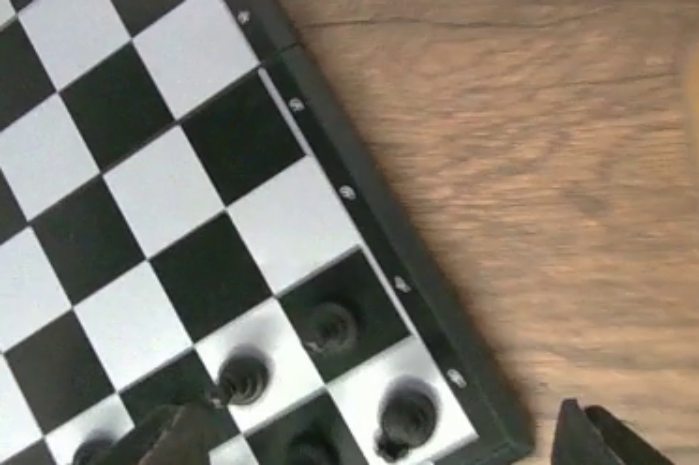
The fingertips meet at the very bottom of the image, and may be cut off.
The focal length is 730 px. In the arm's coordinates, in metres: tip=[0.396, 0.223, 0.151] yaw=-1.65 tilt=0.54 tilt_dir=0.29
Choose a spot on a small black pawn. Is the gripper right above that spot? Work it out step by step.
Small black pawn: pixel (411, 413)
Spot straight below the gripper: (467, 329)
Error right in the picture ~ -0.016 m
Error up in the picture ~ -0.024 m
Picture right, in the arm's axes = (cos(yaw), sin(yaw)) = (cos(-1.65), sin(-1.65)) = (-0.079, -0.997)
Picture up, in the arm's axes = (-sin(yaw), cos(yaw)) = (0.997, -0.079)
Move = error right * picture right + error up * picture up = -0.016 * (-0.079, -0.997) + (-0.024) * (0.997, -0.079) = (-0.023, 0.018) m
Goal = tip + move = (0.396, 0.223) + (-0.023, 0.018) = (0.373, 0.241) m
Distance to move = sqrt((-0.023)**2 + 0.018**2) = 0.029 m
Lined up (within 0.02 m)? 0.029 >= 0.02, so no
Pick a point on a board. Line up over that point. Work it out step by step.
Board: pixel (122, 195)
Spot straight below the gripper: (467, 329)
Error right in the picture ~ -0.112 m
Error up in the picture ~ 0.040 m
Picture right, in the arm's axes = (cos(yaw), sin(yaw)) = (cos(-1.65), sin(-1.65)) = (-0.079, -0.997)
Picture up, in the arm's axes = (-sin(yaw), cos(yaw)) = (0.997, -0.079)
Move = error right * picture right + error up * picture up = -0.112 * (-0.079, -0.997) + 0.040 * (0.997, -0.079) = (0.049, 0.109) m
Goal = tip + move = (0.396, 0.223) + (0.049, 0.109) = (0.445, 0.332) m
Distance to move = sqrt(0.049**2 + 0.109**2) = 0.120 m
Lined up already (within 0.02 m)? 0.120 >= 0.02, so no
